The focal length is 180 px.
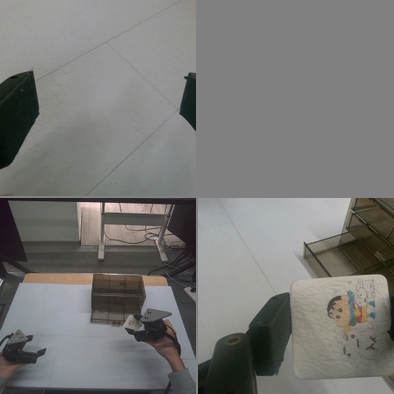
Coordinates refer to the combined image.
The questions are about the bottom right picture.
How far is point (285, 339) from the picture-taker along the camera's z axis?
0.276ft

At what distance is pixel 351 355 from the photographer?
0.081 m

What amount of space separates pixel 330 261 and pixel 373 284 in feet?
0.682

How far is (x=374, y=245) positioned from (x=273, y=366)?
22.3cm

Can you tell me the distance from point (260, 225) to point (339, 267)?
165 mm

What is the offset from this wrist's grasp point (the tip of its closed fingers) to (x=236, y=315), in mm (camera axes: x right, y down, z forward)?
(-97, 17, 119)

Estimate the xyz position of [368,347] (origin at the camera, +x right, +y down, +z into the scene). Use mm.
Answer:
(34, 24, 80)

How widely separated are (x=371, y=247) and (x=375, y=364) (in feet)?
0.669

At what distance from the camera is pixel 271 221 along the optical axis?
0.341m

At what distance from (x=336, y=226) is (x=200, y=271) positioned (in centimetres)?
24.7

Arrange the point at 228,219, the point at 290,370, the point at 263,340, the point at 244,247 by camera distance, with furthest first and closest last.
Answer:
the point at 228,219, the point at 244,247, the point at 290,370, the point at 263,340

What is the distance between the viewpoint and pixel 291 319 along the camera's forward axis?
9.2 cm

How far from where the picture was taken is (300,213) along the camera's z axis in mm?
363

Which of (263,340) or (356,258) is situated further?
(356,258)

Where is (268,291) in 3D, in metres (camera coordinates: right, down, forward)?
(-0.036, -0.006, 0.249)

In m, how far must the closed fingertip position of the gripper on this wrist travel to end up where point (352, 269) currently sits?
0.183

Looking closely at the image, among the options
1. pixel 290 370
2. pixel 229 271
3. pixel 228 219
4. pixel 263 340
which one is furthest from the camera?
pixel 228 219

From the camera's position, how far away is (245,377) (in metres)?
0.052

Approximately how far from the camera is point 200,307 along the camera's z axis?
23.3cm

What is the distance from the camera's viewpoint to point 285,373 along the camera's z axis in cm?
18.8

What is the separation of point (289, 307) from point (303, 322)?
0.010 metres

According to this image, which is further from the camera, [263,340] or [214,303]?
[214,303]

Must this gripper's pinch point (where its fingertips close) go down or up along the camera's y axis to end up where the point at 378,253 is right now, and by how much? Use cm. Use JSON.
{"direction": "up", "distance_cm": 6.6}

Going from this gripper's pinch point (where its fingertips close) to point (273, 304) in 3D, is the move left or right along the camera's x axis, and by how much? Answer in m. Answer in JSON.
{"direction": "left", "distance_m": 0.037}

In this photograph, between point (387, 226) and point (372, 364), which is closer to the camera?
point (372, 364)

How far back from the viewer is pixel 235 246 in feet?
0.977

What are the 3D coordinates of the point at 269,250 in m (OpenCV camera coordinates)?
(-0.041, -0.073, 0.295)
